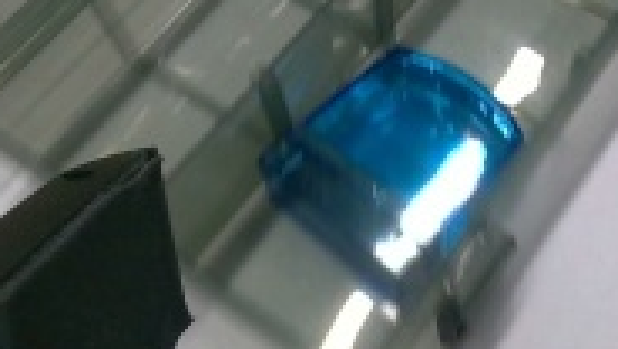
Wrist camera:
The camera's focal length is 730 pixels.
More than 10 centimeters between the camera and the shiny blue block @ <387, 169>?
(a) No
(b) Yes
(b)
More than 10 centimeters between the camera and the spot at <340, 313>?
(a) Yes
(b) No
(a)
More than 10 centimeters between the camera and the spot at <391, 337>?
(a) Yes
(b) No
(a)
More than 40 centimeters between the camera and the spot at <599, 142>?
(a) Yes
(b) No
(b)
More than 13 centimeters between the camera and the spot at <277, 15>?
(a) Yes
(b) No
(a)
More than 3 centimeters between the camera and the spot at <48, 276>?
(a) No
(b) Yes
(b)
